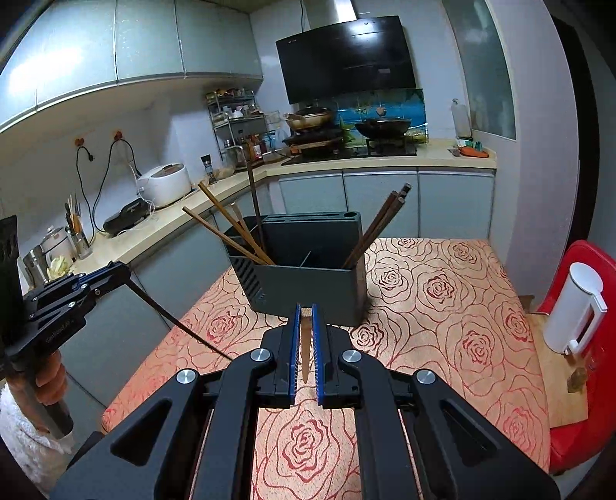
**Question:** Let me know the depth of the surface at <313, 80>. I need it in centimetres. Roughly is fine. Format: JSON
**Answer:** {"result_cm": 124}

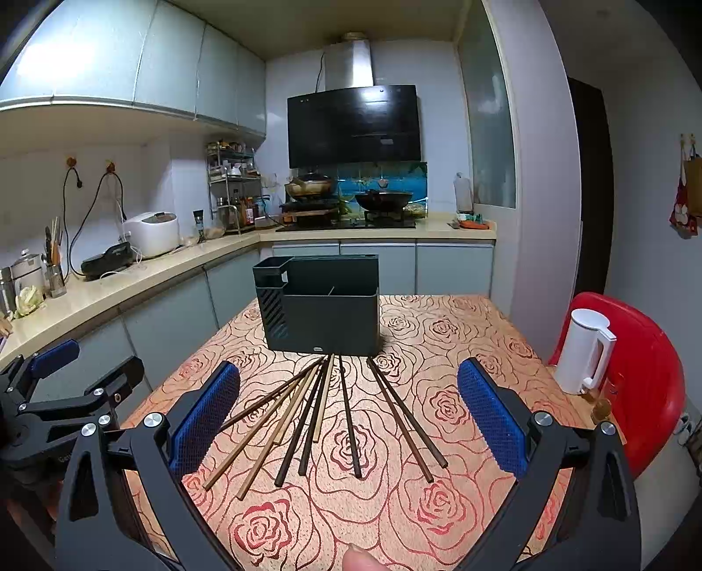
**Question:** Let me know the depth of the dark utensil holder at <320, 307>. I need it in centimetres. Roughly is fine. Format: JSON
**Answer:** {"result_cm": 44}

